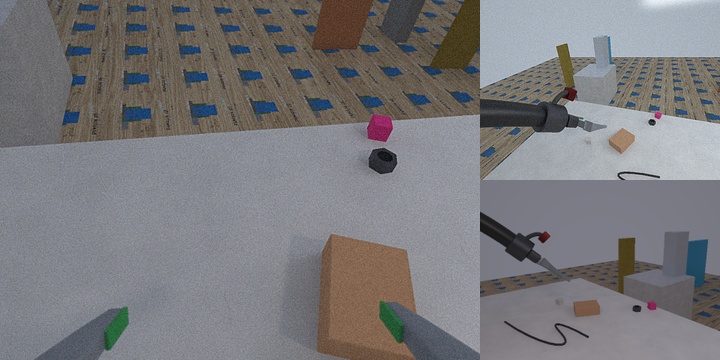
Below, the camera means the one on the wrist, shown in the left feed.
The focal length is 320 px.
In 3D, how far are the fingertips from the block seen at (380, 128) in inches?

Around 11.8 inches

Where does the nut sit relative to the end effector, in its frame, along all three axes in inches?

5.3 inches right; 1.9 inches up; 8.2 inches forward

The box seen at (357, 301) sits on which side of the fingers, left or right?

Right

